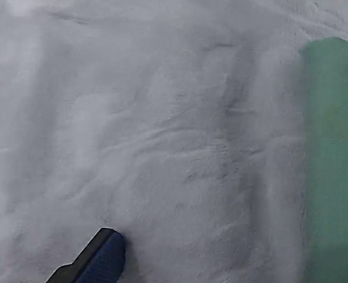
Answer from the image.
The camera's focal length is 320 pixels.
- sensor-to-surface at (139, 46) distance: 14.7 centimeters
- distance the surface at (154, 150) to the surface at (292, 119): 5.5 centimeters
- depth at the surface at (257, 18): 14.1 centimeters
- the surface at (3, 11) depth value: 17.7 centimeters
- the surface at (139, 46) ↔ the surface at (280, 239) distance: 10.4 centimeters
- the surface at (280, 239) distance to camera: 10.5 centimeters
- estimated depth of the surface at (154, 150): 12.7 centimeters
